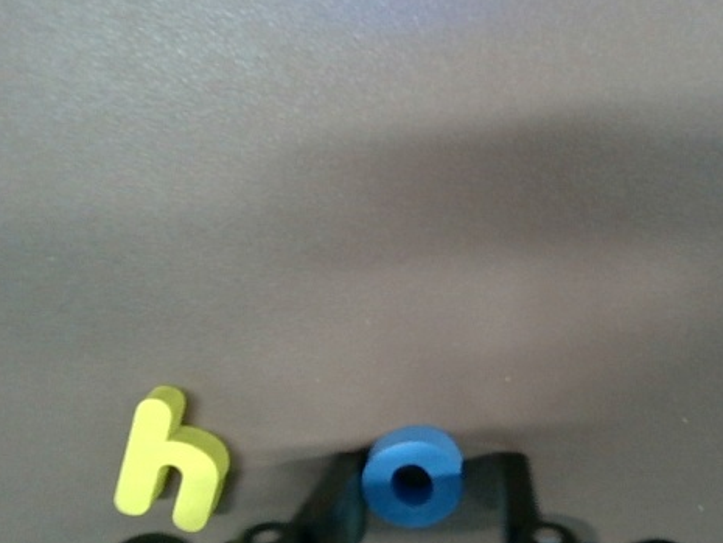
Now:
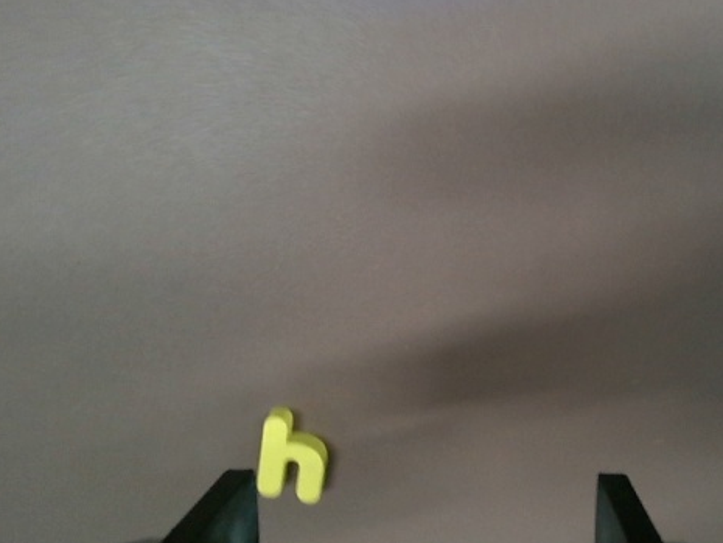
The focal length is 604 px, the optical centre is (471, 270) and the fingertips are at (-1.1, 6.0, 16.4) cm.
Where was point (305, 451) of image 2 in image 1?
[195, 456]
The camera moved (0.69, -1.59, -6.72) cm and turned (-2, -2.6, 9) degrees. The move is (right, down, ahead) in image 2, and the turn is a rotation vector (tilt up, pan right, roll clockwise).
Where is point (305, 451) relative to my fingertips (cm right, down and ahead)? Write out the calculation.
In image 1: (195, 456)
Lens distortion: small
Corrected for the turn = (195, 456) rotated by (2, 2.6, -9) degrees = (260, 468)
Shift in x = 260 − 305 = -45 px
Pixels from centre = 260 − 471 = -211 px
Depth = (focal length × move right − pixels from centre × move ahead) / shift = (604 × 0.69 − (-211) × (-6.72)) / (-45) = (416.76 − 1417.92) / (-45) = -1001.16 / (-45) = 22.2 cm
Right of the camera = (x − centre x) × depth / focal length = (305 − 471) × 22.2 / 604 = -6.1 cm
Down from the camera = (y − centre y) × depth / focal length = (451 − 270) × 22.2 / 604 = 6.7 cm
Offset = (right, down, depth) − fingertips = (-6.1, 6.7, 22.2) − (-1.1, 6.0, 16.4) = (-5.0, 0.7, 5.8) cm
Between the fingers? no
